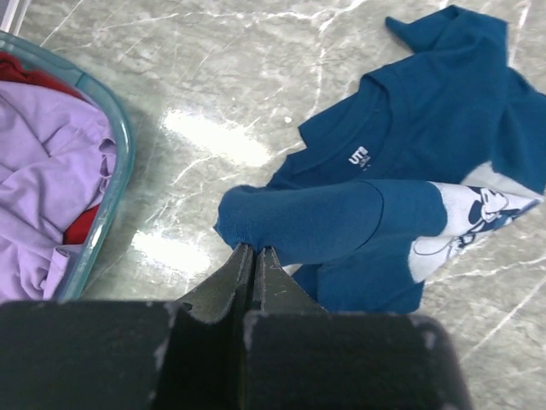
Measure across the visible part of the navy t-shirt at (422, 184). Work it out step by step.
Actual size ≈ 22.3 cm
Endpoints: (335, 104), (477, 236)
Apparent size = √((477 - 335)² + (236 - 104)²) = 194 px
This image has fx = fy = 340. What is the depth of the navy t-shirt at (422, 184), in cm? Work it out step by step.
Depth = focal length × actual size / apparent size = 340 × 22.3 / 194 = 39.1 cm
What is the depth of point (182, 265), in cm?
40.8
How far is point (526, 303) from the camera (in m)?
0.429
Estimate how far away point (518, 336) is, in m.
0.433
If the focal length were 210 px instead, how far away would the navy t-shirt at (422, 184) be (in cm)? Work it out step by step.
Depth = focal length × actual size / apparent size = 210 × 22.3 / 194 = 24.1 cm
